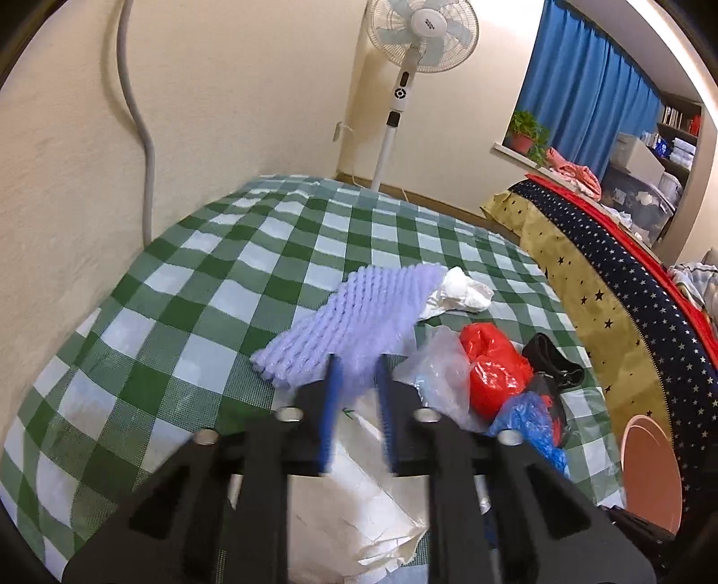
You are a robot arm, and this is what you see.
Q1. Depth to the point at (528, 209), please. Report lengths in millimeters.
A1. Looks like 755 millimeters.

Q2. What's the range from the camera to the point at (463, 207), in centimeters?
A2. 140.9 centimeters or so.

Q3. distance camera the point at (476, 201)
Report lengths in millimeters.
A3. Estimated at 1384 millimeters.

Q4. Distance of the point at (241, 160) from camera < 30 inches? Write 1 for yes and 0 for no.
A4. 1

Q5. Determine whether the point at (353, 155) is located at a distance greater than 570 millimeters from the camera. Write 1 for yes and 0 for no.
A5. 1

